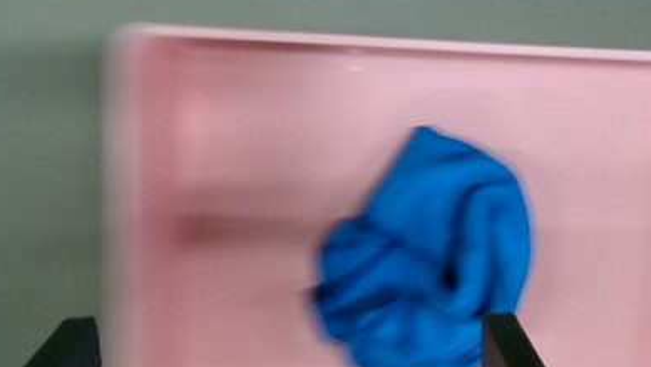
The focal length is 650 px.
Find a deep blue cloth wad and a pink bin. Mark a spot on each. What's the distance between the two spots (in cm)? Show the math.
Deep blue cloth wad: at (430, 253), depth ≈ 34.7 cm
Pink bin: at (146, 238), depth ≈ 30.5 cm
Gap in the image plane ≈ 14.1 cm
Depth gap = 34.7 − 30.5 = 4.2 cm
Straight-line distance = √(gap in the image plane² + depth gap²) = √(14.1² + 4.2²) = 14.7 cm
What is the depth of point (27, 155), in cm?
35.9
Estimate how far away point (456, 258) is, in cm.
34.1
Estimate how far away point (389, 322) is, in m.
0.340
